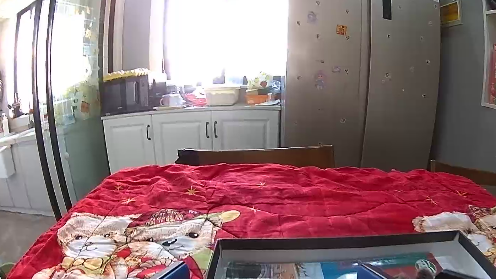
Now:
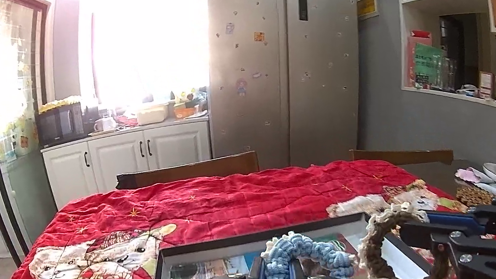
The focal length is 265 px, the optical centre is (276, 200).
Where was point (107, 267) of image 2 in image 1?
[149, 248]
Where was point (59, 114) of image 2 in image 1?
[124, 84]
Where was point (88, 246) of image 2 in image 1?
[131, 221]
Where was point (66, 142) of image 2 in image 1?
[129, 113]
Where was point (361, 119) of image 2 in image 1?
[437, 131]
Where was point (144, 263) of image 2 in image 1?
[195, 251]
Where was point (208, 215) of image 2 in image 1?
[278, 207]
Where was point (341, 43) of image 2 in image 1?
[424, 48]
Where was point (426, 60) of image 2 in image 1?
out of view
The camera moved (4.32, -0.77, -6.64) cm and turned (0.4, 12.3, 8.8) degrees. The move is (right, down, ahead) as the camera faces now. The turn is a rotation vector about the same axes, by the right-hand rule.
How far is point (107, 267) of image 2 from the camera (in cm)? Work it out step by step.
Same point in image 1: (149, 248)
Lens distortion: too large to triangulate
Depth ≈ 34.4 cm
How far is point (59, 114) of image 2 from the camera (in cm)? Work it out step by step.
Same point in image 1: (124, 84)
Lens distortion: too large to triangulate
Depth ≈ 135.3 cm
